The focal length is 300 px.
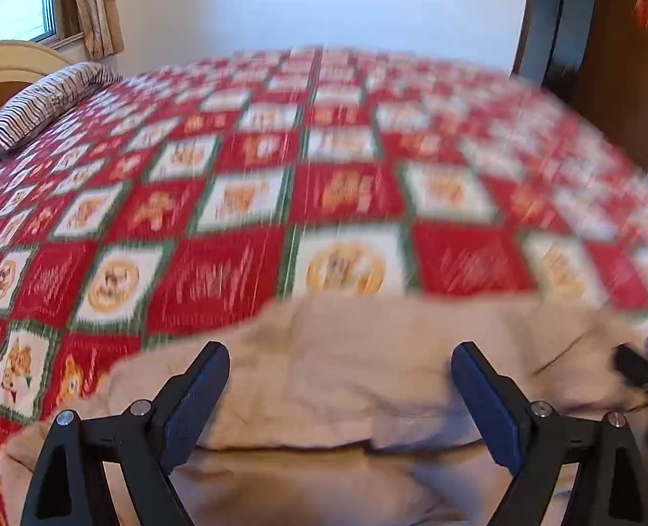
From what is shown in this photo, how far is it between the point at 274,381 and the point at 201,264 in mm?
129

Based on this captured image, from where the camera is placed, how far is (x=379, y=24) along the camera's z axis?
1.299 metres

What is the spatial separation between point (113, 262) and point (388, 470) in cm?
25.8

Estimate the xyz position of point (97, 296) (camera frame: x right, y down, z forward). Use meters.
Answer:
(-0.187, 0.028, 0.198)

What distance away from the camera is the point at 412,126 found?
364mm

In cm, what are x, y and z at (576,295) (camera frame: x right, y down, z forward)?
(20.5, 2.8, 18.3)

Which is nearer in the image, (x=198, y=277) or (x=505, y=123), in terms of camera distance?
(x=198, y=277)

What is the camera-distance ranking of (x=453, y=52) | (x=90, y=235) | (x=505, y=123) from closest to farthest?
1. (x=90, y=235)
2. (x=505, y=123)
3. (x=453, y=52)

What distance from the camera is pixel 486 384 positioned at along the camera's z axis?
0.265 ft

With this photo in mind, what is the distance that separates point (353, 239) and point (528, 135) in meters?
0.413

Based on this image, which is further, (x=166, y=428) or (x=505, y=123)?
(x=505, y=123)

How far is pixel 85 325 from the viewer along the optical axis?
0.180 metres

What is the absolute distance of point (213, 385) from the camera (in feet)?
0.329

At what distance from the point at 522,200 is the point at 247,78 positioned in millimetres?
572

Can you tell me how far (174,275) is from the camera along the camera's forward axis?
21.3cm

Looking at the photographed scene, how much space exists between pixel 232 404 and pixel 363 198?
19.5 cm

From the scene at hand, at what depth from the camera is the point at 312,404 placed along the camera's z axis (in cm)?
11.3

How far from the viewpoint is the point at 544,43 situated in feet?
7.139

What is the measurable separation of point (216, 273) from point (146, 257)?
2.93 inches

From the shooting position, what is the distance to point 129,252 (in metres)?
0.228

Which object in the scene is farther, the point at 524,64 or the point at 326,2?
the point at 524,64

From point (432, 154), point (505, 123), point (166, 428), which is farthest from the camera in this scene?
point (505, 123)

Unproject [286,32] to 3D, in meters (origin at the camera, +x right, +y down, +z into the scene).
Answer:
(-0.229, -1.295, 1.332)
